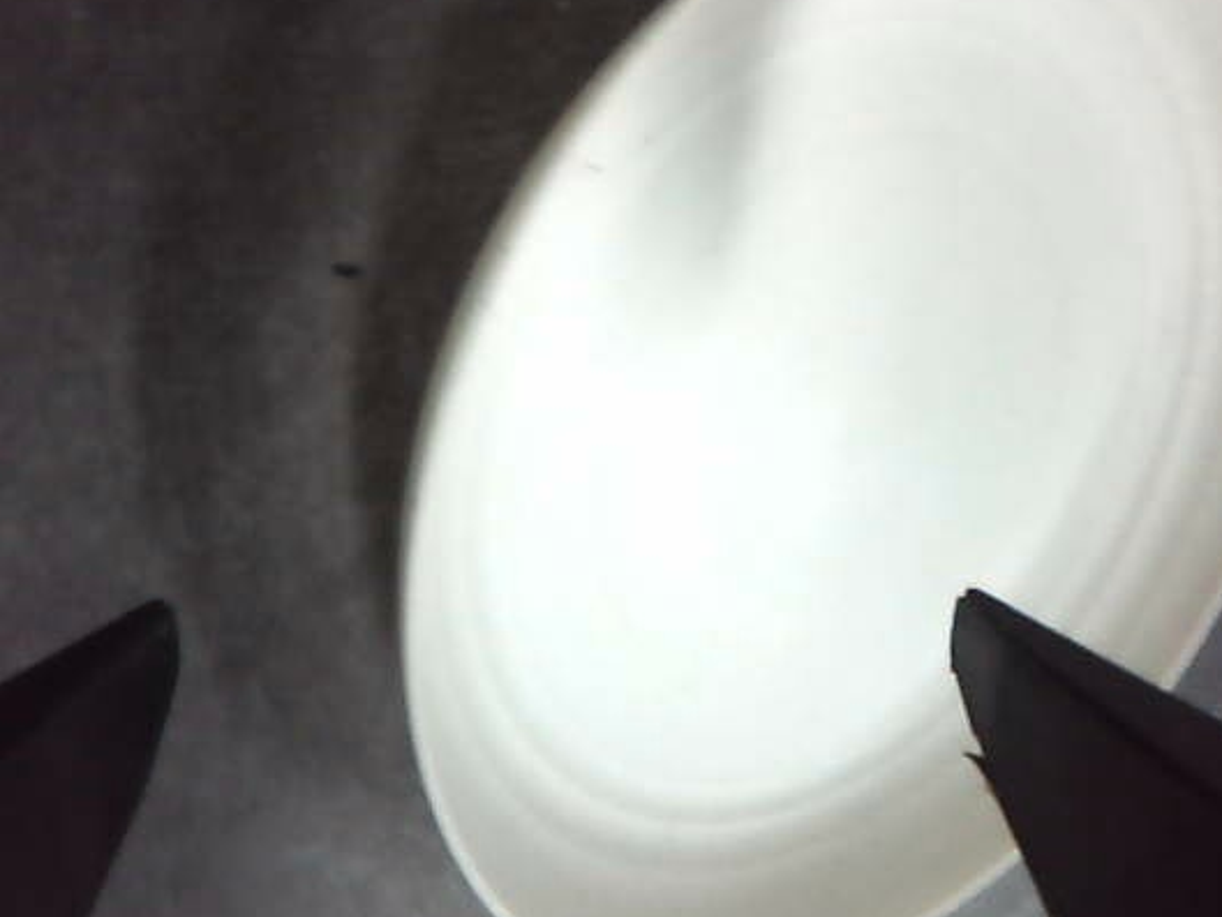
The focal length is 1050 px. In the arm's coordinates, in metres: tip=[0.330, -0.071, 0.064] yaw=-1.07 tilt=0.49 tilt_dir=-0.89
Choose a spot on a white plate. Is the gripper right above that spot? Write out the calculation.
White plate: pixel (872, 308)
Where the gripper would land: (456, 510)
Offset right in the image ≈ 0.085 m
Offset up in the image ≈ 0.021 m
Image right, in the arm's axes = (cos(yaw), sin(yaw)) = (cos(-1.07), sin(-1.07)) = (0.480, -0.877)
Image up, in the arm's axes = (-sin(yaw), cos(yaw)) = (0.877, 0.480)
Move = offset right × image right + offset up × image up = 0.085 × (0.480, -0.877) + 0.021 × (0.877, 0.480) = (0.059, -0.064) m
Target = tip + move = (0.330, -0.071) + (0.059, -0.064) = (0.389, -0.135) m
Distance to move = √(0.059² + (-0.064)²) = 0.087 m
Lined up (within 0.02 m)? 0.087 ≥ 0.02, so no
